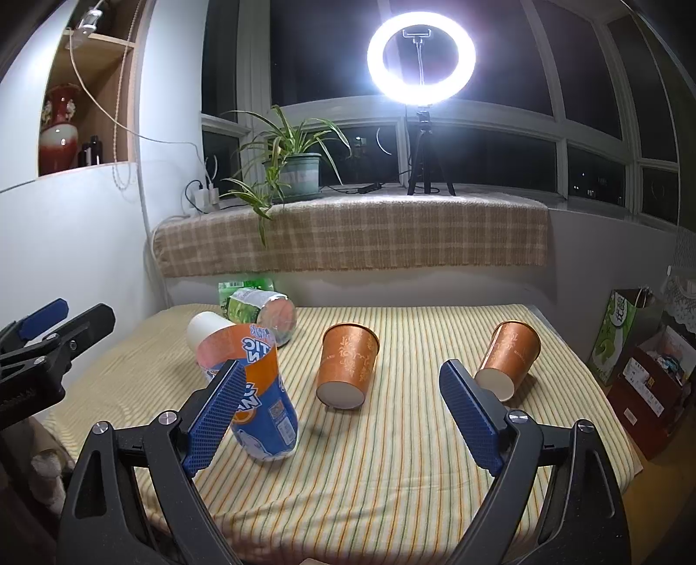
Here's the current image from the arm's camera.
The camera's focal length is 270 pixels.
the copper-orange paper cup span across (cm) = 6
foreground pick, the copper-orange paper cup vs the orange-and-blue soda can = orange-and-blue soda can
